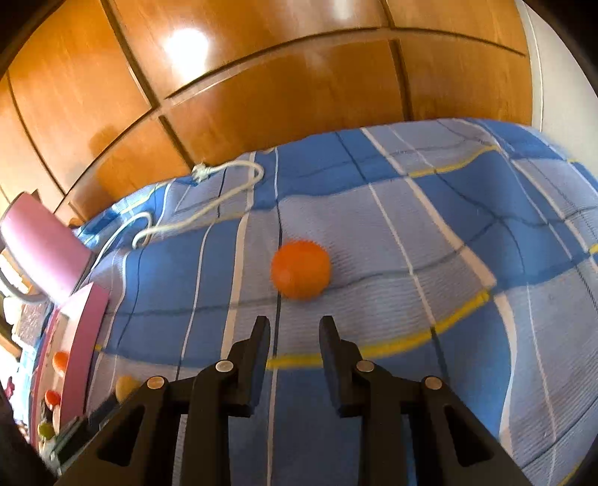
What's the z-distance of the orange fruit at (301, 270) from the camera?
135mm

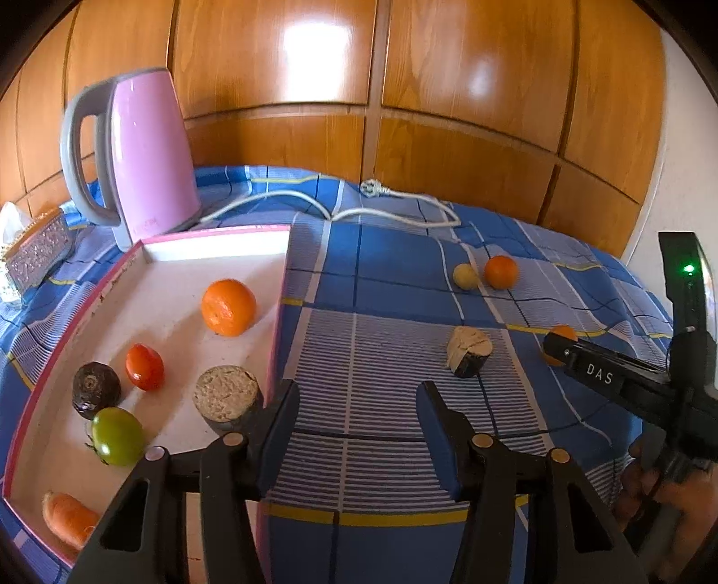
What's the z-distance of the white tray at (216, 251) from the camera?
255mm

